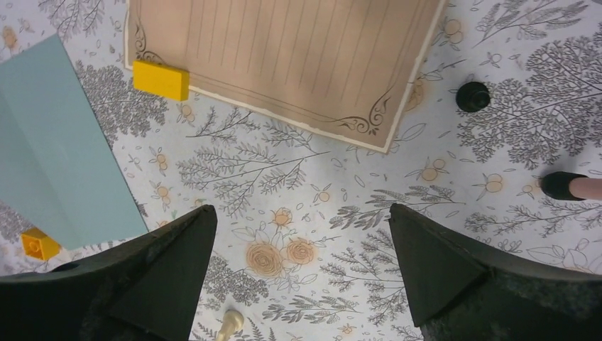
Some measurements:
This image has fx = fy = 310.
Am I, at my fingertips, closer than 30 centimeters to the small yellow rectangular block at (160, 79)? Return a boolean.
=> true
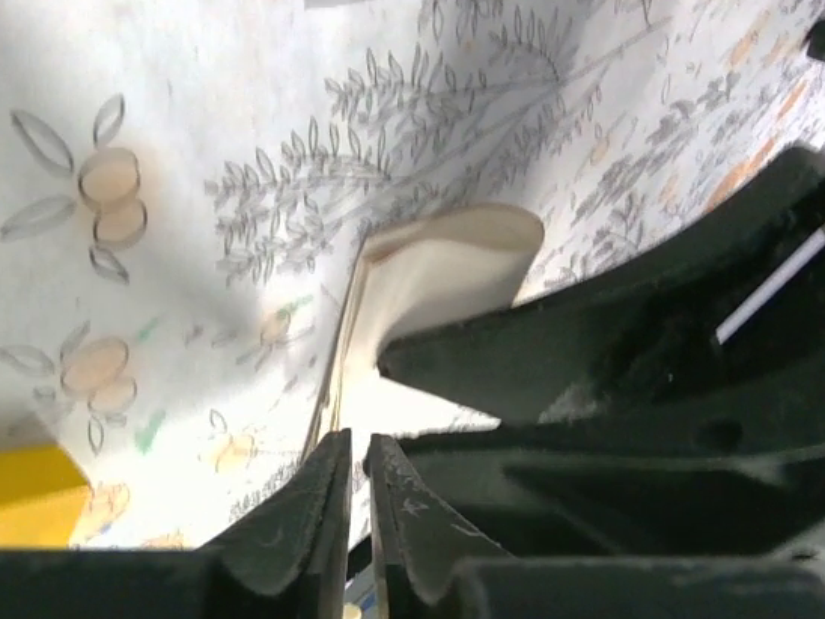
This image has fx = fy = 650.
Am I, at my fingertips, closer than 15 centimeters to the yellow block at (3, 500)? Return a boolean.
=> true
